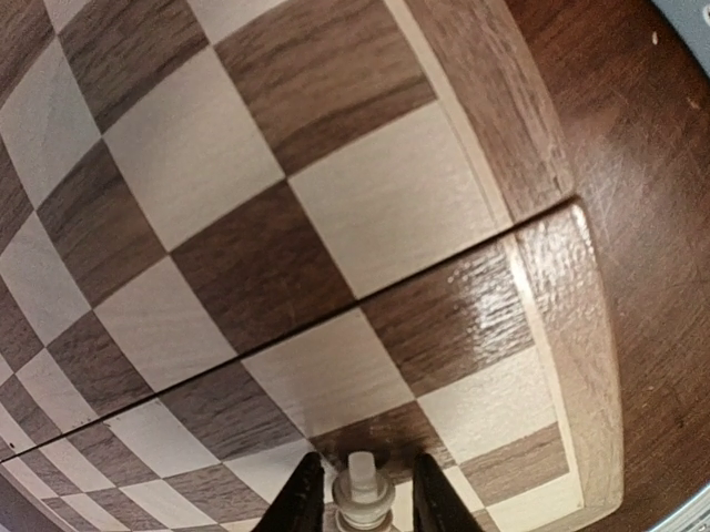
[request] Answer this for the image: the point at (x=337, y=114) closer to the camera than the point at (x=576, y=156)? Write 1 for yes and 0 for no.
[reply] 1
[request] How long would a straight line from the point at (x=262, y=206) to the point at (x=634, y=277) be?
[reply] Around 0.111 m.
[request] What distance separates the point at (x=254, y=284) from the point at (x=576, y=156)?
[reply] Around 0.087 m.
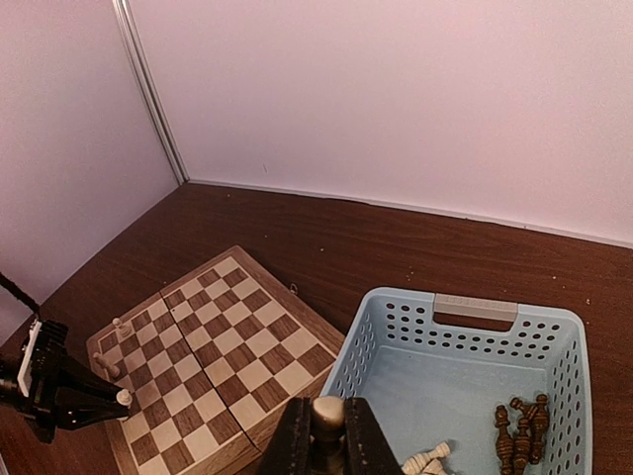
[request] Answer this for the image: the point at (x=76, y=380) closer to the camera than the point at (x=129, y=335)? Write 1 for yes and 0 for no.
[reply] 1
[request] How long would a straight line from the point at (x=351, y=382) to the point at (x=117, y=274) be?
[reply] Around 0.502 m.
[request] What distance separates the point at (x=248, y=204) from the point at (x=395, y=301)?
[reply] Around 0.439 m.
